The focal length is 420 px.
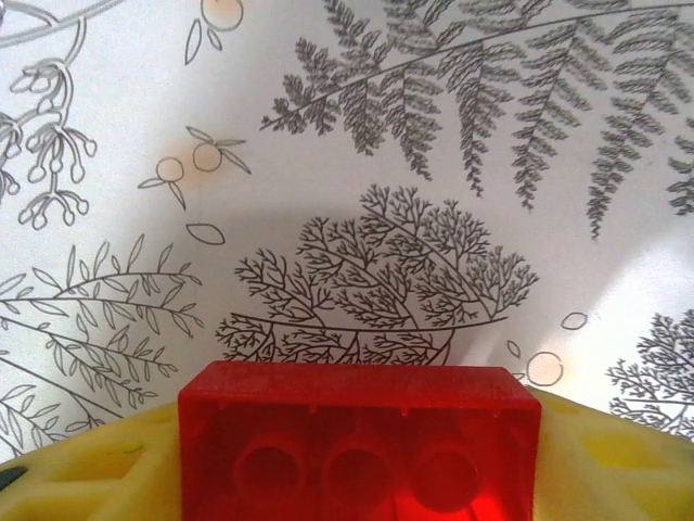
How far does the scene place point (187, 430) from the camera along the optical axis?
0.241 feet

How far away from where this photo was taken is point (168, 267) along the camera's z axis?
0.099 m

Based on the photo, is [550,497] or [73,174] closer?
[550,497]

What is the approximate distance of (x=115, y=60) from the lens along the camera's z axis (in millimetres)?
95

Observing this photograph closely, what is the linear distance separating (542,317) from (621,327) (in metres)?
0.020

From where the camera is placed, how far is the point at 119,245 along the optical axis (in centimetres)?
9.8

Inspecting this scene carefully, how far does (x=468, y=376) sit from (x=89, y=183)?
0.096 meters

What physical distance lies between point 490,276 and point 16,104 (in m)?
0.117

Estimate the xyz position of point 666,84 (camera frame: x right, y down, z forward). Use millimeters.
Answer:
(75, -42, 100)

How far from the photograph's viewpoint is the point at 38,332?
0.098 meters

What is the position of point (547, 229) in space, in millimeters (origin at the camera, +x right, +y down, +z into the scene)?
(47, -8, 101)

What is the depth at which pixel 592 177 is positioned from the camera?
0.101 m

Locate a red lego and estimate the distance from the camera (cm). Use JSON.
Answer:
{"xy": [358, 434], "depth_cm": 7.3}

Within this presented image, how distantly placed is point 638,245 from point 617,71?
0.042 metres

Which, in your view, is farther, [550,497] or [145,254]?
[145,254]

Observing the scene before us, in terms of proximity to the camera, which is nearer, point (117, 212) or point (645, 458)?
point (645, 458)

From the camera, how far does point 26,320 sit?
0.322ft

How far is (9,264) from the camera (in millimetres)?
97
